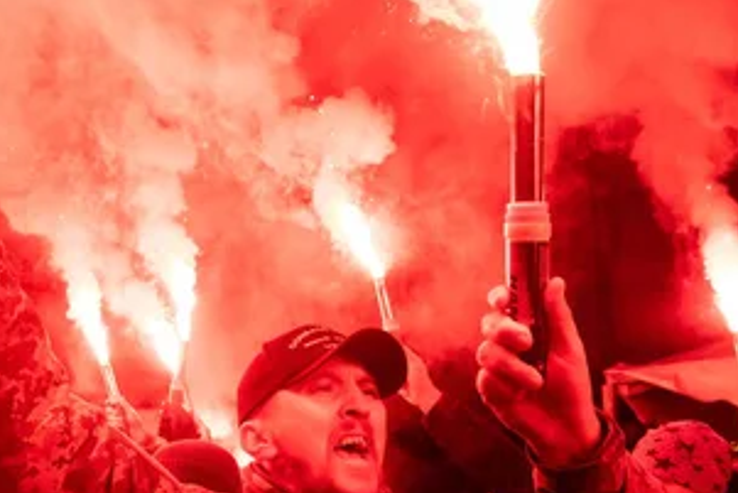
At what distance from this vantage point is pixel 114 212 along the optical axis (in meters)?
8.72

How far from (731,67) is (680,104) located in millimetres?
427

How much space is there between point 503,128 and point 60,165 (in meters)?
3.33

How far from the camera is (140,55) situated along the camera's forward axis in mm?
7468

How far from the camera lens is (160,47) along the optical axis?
7354mm

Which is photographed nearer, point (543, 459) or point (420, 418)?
point (543, 459)

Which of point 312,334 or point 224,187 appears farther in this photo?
point 224,187

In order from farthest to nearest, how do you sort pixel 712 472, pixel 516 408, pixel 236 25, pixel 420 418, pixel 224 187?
pixel 224 187 > pixel 236 25 > pixel 420 418 > pixel 712 472 > pixel 516 408

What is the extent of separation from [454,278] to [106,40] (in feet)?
10.7

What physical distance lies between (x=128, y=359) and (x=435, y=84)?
516 centimetres

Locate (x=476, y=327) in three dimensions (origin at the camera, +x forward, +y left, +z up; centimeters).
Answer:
(898, -83, -63)

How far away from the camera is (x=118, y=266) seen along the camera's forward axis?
879 centimetres

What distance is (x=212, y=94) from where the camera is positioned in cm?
786

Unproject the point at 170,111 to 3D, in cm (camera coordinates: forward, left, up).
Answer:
(813, 137, 93)

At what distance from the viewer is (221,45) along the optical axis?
24.4 feet

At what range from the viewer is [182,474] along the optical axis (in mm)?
3935

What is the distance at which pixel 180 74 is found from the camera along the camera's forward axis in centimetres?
760

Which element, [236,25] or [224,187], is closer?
[236,25]

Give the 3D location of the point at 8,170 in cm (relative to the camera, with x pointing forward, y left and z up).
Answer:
(831, 256, 54)

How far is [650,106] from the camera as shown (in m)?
7.61

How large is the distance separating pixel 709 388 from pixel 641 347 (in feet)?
6.90

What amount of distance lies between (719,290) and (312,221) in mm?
3845

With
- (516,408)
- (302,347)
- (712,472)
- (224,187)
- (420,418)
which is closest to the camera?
(516,408)
